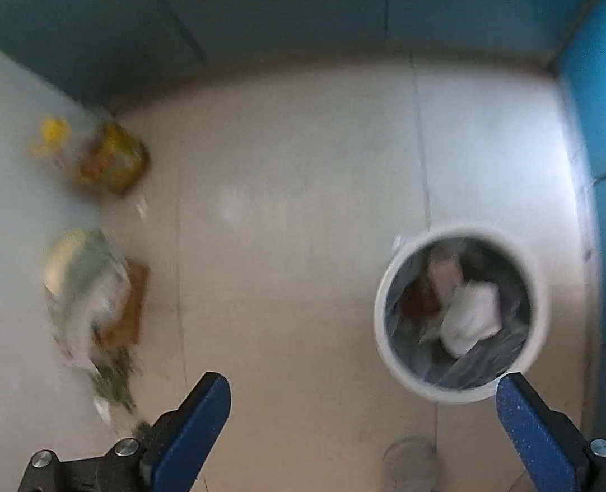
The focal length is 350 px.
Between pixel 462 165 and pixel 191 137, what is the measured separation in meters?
0.686

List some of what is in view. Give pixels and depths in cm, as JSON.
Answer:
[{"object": "white round trash bin", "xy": [461, 396], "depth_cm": 38.7}, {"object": "pale tiled floor", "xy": [302, 211], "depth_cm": 76.4}, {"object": "yellow-orange snack packet", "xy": [112, 160], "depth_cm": 75.8}, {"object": "white crumpled wad", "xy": [470, 317], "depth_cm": 47.0}]

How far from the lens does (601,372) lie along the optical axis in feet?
1.476

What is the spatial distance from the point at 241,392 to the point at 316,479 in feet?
0.924

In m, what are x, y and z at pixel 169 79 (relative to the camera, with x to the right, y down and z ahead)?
(-0.398, -0.476, 0.845)

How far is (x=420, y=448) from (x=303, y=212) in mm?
594

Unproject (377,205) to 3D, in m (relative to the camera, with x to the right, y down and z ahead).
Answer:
(0.162, -0.091, 0.730)

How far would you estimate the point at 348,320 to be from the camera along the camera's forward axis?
71.5 cm

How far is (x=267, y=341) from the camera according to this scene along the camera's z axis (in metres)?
0.744

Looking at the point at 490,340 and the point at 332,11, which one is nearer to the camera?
the point at 490,340

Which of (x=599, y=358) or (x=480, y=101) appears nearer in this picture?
(x=599, y=358)

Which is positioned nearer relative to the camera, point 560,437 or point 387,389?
point 560,437

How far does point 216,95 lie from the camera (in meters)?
0.857

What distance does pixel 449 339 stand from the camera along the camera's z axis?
1.538 feet

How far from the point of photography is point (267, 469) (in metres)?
0.703

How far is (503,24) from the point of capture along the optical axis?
0.543 metres

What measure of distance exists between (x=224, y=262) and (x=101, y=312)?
0.314 metres

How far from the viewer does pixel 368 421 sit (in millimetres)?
676
